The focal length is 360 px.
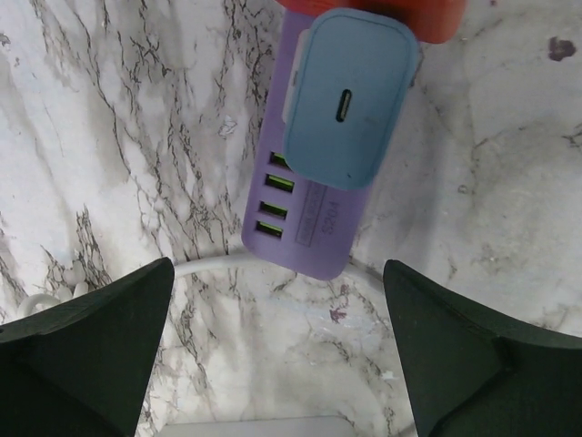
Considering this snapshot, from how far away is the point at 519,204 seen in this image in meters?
0.151

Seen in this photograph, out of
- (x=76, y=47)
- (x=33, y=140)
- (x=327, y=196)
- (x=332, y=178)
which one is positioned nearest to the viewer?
(x=332, y=178)

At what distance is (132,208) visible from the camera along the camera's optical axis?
0.215m

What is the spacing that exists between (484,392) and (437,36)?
0.094 metres

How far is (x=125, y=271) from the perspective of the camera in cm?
23.4

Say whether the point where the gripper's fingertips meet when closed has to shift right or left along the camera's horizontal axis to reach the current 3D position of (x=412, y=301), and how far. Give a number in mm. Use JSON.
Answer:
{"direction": "right", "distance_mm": 45}

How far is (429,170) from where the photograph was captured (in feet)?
0.517

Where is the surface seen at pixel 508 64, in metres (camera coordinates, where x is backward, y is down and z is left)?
(-0.136, -0.061, -0.083)

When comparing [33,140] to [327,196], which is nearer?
[327,196]

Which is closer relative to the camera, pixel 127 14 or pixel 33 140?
pixel 127 14

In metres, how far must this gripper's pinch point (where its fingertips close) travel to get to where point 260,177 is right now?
0.039

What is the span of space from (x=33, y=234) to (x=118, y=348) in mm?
201

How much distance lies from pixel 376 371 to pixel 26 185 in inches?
9.97

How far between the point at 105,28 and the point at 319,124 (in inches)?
6.08

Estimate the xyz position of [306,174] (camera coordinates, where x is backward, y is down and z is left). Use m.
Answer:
(-0.099, -0.013, -0.003)

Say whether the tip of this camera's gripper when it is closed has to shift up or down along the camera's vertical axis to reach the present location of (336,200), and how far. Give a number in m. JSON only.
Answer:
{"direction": "up", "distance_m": 0.028}

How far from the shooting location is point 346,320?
0.196 metres

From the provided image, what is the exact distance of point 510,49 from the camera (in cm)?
13.5

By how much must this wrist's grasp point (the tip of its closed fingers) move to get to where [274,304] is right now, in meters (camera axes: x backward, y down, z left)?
(-0.058, 0.028, 0.005)

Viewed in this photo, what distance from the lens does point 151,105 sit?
0.188m

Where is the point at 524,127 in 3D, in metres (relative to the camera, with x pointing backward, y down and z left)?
(-0.142, -0.038, -0.092)

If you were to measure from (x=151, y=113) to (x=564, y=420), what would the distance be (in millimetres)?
200

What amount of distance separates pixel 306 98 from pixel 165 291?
93 mm

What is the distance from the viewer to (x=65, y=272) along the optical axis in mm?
253

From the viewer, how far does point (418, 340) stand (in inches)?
4.26

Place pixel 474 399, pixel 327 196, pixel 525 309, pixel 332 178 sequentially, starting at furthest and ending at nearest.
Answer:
pixel 525 309 > pixel 327 196 > pixel 332 178 > pixel 474 399

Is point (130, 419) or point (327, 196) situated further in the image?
point (327, 196)
